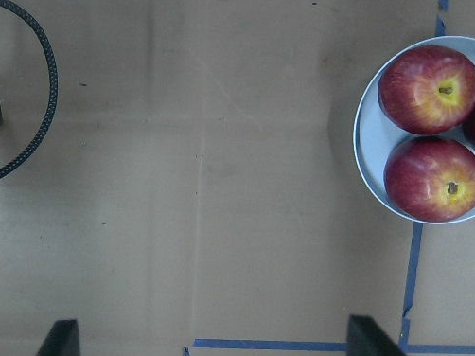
Is the Euclidean distance from the gripper fingertips to the apple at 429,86 at most 20 in? (yes/no)

yes

The plate at 377,135 must be brought in line with the gripper. Does it move left or right in the image?

left

moving the gripper 20 in forward: do the fingertips end up past the plate at 377,135? (yes/no)

yes

